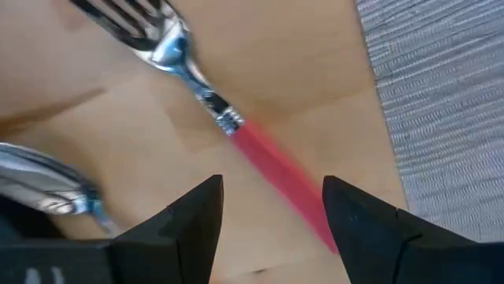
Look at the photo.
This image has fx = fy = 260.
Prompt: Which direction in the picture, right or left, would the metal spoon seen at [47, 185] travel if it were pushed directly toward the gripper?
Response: right

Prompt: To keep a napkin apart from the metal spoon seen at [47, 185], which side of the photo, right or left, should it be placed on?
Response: right

